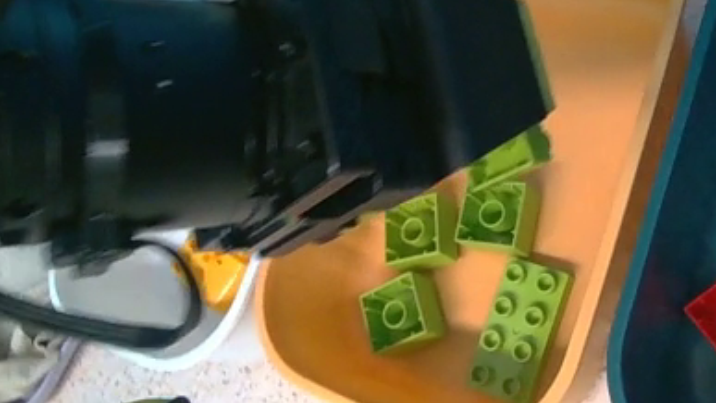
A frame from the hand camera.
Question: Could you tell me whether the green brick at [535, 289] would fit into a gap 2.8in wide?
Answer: Yes

